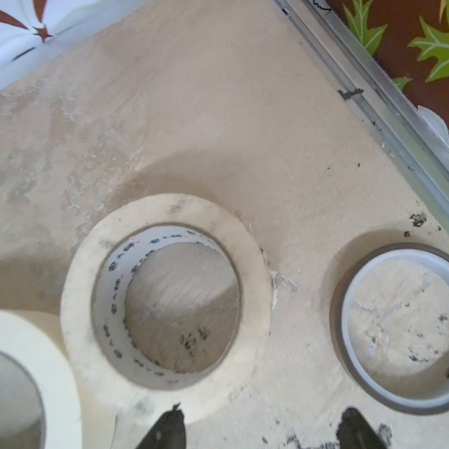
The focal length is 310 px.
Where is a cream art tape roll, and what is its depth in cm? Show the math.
Position in the image: (159, 221)
Endpoints: (61, 308), (271, 308)
Size in the image = 271 - 61 = 210 px
True size ≈ 11.1 cm
Depth = focal length · true size / size in the image = 310 · 11.1 / 210 = 16.4 cm
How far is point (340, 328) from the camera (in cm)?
17.8
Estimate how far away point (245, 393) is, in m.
0.187
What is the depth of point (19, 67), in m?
0.252
